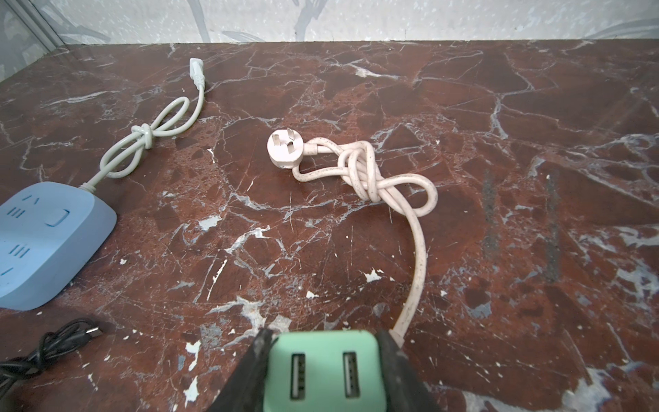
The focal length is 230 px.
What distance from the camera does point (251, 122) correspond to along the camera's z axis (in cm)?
30.5

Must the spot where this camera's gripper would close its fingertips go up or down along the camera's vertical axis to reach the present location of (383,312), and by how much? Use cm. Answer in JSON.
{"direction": "down", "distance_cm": 2.0}

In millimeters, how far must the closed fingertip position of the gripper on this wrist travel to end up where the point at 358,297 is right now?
86

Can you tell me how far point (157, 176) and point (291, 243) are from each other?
0.593 ft

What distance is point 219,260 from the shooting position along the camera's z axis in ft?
0.66

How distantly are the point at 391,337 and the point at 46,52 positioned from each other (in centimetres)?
89.0

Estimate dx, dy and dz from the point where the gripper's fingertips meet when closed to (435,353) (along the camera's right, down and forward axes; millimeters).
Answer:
(76, 38, 57)

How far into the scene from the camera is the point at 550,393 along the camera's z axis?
0.448ft

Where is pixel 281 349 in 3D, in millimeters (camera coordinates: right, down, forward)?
(-14, 47, 83)

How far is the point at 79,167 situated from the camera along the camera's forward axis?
28.4 cm

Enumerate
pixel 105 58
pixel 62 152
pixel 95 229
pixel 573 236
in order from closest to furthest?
pixel 573 236
pixel 95 229
pixel 62 152
pixel 105 58

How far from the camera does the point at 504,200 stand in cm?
20.9

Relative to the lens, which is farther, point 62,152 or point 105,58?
point 105,58

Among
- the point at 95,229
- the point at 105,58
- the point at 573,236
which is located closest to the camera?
the point at 573,236

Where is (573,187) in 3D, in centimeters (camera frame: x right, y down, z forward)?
(23.1, -1.8, 21.2)

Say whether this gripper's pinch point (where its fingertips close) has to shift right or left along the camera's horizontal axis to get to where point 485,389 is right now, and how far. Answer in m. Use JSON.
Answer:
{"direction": "right", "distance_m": 0.101}

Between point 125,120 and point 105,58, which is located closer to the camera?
point 125,120

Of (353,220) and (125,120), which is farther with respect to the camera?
(125,120)

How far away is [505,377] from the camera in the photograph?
142 millimetres

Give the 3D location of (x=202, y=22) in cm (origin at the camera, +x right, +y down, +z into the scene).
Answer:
(-23.9, -35.1, 46.9)

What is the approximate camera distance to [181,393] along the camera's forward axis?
150mm

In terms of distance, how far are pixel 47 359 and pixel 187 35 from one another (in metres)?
0.56

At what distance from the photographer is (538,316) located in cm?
15.8

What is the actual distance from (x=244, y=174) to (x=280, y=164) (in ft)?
0.15

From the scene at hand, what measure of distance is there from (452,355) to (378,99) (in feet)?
0.91

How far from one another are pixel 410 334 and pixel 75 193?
0.31 meters

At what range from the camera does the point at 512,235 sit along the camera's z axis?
19.1cm
